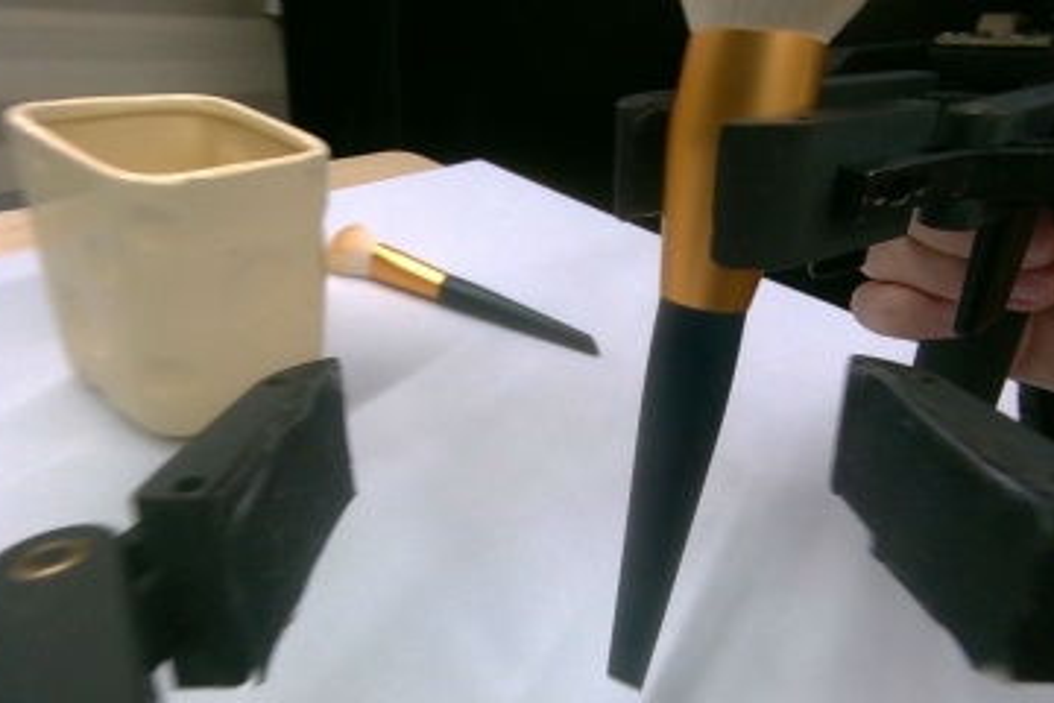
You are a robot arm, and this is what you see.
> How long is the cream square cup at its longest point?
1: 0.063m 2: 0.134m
2: 0.134m
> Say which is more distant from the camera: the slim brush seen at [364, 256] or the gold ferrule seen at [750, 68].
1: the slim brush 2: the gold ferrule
1: the slim brush
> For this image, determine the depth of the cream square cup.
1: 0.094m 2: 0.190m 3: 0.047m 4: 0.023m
2: 0.190m
